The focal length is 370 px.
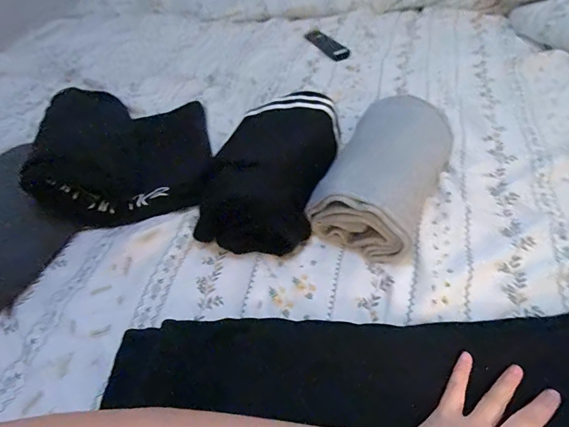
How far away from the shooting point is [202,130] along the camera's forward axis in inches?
24.90

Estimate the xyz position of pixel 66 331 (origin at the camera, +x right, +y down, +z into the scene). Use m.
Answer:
(-0.239, 0.129, 0.409)

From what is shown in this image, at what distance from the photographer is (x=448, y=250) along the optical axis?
1.479 feet

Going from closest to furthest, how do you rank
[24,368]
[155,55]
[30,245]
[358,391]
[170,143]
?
[358,391] < [24,368] < [30,245] < [170,143] < [155,55]

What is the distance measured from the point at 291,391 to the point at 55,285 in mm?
321

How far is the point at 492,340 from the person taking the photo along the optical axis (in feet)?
1.196

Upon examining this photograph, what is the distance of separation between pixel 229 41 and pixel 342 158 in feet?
2.074

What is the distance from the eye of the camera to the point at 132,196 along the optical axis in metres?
0.526

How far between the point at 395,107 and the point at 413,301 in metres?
0.279

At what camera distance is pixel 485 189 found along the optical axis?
51.6 cm

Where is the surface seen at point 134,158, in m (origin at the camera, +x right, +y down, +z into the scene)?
(-0.217, -0.079, 0.542)

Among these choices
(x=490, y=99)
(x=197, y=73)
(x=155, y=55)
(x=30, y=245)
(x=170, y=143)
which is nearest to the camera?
(x=30, y=245)

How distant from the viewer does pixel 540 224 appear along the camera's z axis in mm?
464

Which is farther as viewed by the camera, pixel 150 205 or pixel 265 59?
pixel 265 59

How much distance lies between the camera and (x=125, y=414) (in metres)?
0.241

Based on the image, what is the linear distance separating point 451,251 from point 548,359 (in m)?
0.143

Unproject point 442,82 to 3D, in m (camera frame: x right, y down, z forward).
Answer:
(0.308, -0.255, 0.731)

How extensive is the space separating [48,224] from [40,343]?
171 millimetres

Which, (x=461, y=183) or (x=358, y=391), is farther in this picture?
(x=461, y=183)

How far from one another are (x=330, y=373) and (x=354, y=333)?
0.051 m

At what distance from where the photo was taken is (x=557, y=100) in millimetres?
667

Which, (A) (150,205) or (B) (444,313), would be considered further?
(A) (150,205)

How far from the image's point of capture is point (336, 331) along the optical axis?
37.4 cm
